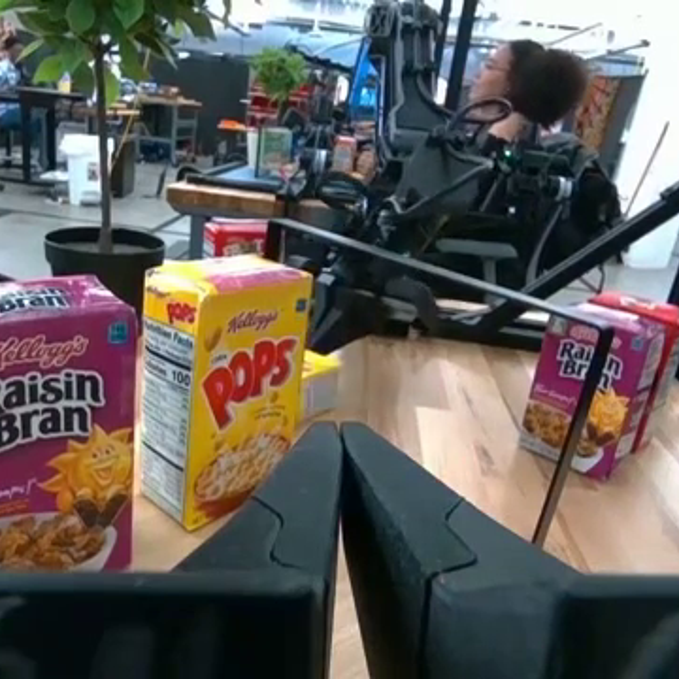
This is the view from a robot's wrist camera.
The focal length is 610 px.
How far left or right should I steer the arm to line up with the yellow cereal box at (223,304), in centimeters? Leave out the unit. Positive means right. -4.0
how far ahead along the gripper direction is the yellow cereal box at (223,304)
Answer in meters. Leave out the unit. 0.168
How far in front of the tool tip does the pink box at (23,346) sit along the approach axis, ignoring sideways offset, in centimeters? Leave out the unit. 10.5
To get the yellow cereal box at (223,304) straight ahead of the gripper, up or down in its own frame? down
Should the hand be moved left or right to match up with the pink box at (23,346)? left
